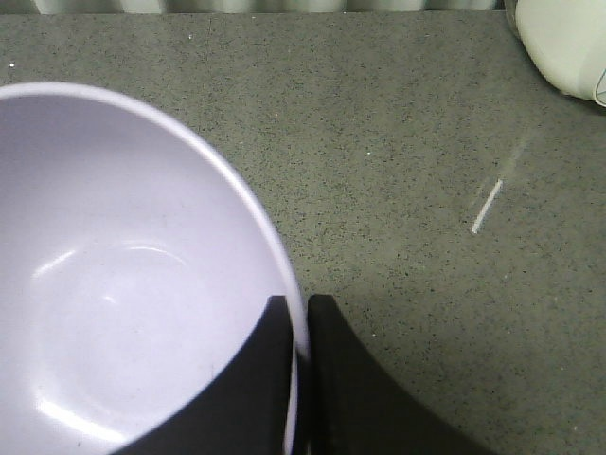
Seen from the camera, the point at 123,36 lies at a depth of 0.636 meters.
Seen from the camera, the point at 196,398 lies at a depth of 0.072 meters.
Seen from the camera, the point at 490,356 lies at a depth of 0.411 meters.
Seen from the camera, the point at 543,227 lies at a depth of 0.481 meters.
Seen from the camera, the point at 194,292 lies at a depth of 0.165 meters.
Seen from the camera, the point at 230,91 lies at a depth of 0.582 meters.
